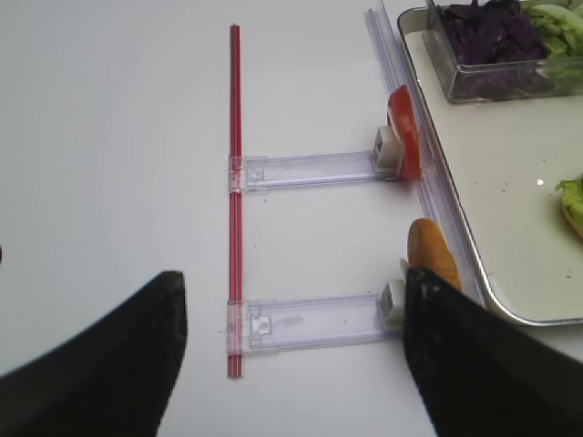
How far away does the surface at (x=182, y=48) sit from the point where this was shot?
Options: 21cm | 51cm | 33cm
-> 51cm
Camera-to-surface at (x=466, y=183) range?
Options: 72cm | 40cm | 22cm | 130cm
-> 40cm
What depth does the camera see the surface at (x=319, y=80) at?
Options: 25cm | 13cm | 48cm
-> 48cm
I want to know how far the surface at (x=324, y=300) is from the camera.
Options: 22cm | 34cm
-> 34cm
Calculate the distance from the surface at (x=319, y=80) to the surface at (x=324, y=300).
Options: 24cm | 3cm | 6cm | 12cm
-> 24cm
